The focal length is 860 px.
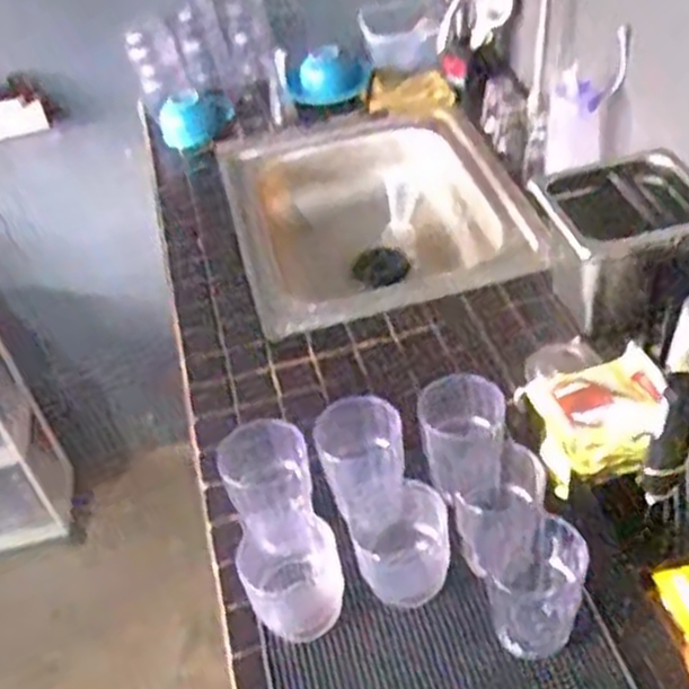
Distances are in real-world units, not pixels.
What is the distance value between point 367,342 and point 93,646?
1474mm

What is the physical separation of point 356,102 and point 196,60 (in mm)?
293

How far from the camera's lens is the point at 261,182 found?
4.823ft

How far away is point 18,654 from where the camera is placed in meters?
2.135

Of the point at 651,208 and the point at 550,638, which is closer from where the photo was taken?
the point at 550,638

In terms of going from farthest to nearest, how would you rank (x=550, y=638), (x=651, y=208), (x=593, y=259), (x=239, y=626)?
(x=651, y=208) > (x=593, y=259) > (x=239, y=626) > (x=550, y=638)

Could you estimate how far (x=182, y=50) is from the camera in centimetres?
152.8

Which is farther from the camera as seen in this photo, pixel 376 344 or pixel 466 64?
pixel 466 64

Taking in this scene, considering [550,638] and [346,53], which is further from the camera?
[346,53]

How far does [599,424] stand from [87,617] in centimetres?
175.2

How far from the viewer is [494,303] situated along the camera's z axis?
1.086 m

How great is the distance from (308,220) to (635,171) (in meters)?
0.643

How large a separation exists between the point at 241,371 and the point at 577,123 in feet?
1.708

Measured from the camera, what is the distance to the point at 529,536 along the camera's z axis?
0.740 meters

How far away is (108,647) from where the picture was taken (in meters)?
2.168

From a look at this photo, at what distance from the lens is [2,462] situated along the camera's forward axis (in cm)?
192.0

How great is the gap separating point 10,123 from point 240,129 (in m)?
0.411

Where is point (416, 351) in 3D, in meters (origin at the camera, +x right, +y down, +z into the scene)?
(0.092, 0.009, 1.091)

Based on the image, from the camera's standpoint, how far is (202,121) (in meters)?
1.530

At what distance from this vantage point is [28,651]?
7.011 ft

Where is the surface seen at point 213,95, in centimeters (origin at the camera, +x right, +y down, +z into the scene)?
(-24.1, -46.3, 164.9)

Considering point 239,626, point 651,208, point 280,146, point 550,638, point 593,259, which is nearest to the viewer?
point 550,638

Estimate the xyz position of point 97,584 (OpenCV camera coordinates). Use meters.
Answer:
(-0.603, 0.589, 2.134)
